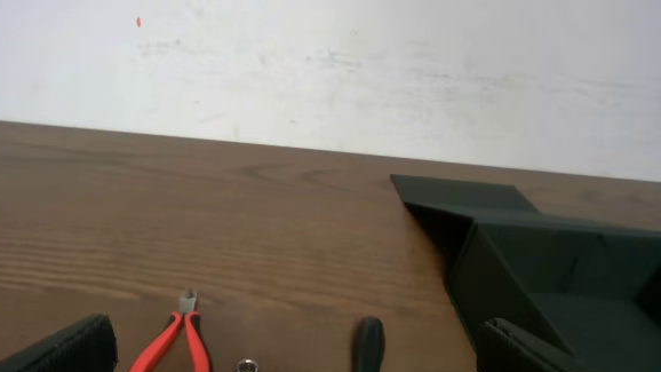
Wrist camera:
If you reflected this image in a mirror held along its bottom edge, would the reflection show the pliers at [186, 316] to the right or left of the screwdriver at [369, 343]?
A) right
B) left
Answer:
B
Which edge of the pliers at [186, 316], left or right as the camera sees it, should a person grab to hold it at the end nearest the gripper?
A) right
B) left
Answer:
A
